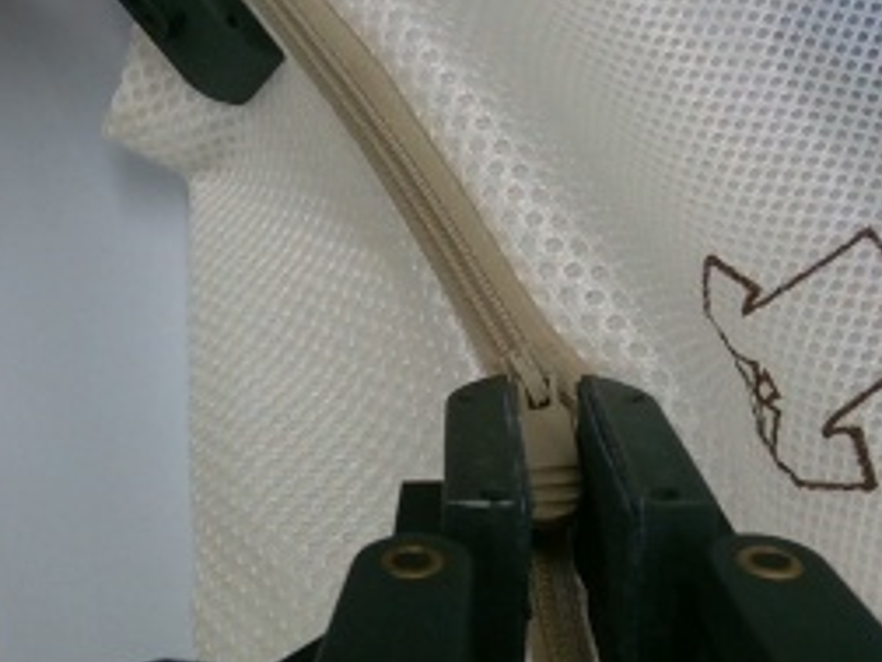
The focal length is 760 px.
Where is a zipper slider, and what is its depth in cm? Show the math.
Location: (547, 436)
Edge pixels: (533, 359), (562, 525)
Size in the image = √((562 - 533)² + (525 - 359)²) = 169 px
Physical size ≈ 2.2 cm
Distance from the camera = focal length × physical size / size in the image = 760 × 2.2 / 169 = 9.9 cm
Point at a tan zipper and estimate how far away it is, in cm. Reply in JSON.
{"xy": [523, 348], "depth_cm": 9.9}
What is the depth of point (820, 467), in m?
0.170
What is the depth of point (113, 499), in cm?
17.8
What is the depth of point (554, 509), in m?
0.090
